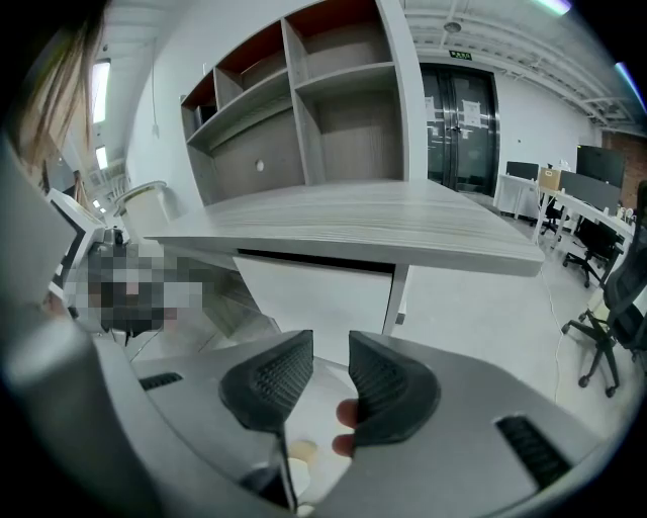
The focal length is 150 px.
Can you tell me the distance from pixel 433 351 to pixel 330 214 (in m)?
0.122

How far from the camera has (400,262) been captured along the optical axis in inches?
2.87

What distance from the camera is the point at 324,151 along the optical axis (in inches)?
17.29

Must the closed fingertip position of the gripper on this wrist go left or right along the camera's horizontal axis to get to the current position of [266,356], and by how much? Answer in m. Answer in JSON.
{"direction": "left", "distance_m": 0.023}

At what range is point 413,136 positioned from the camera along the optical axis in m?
0.329

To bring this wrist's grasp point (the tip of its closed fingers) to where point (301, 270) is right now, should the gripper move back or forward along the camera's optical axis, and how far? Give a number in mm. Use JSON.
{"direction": "forward", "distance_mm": 44}

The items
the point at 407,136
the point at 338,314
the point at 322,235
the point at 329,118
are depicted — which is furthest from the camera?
the point at 329,118

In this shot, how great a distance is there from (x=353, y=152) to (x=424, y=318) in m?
0.868

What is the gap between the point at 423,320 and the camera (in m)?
0.728

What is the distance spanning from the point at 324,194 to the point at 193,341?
107.1 centimetres

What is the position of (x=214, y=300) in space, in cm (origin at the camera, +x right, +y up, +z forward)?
(-59.9, -23.2, 69.6)

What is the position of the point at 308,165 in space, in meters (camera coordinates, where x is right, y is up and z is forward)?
(-0.049, 0.249, 0.375)

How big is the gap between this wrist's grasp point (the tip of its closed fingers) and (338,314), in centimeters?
6.7

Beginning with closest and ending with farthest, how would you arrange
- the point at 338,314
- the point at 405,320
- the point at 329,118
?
1. the point at 338,314
2. the point at 329,118
3. the point at 405,320

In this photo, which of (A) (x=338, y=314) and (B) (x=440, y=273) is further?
(B) (x=440, y=273)

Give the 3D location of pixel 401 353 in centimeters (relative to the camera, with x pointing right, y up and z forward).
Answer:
(3.9, -5.1, 6.8)

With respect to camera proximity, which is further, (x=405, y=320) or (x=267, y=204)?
(x=405, y=320)

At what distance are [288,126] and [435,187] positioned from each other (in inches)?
20.03

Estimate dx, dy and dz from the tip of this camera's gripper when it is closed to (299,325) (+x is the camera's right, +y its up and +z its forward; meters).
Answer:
(-0.034, -0.049, 0.111)

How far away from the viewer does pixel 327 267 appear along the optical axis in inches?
5.55

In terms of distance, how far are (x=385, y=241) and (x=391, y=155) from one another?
440 mm

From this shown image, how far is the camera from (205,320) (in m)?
0.747

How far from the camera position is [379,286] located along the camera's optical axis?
0.129 meters

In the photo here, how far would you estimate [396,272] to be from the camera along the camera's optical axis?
12.3 cm

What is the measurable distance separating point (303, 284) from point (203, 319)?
0.976 m

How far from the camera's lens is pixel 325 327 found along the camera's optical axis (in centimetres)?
19.6

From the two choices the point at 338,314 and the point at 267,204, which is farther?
the point at 267,204
